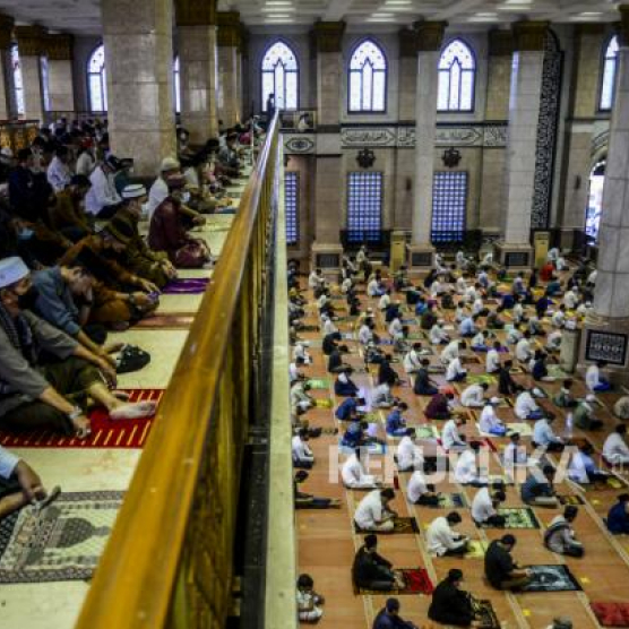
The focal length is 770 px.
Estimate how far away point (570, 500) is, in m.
8.898
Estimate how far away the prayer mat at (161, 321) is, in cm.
486.7
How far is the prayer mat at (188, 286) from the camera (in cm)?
573.8
